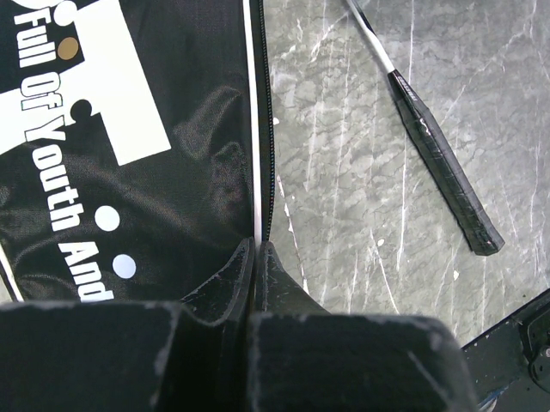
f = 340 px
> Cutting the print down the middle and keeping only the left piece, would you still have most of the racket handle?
no
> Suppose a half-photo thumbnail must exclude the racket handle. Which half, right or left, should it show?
left
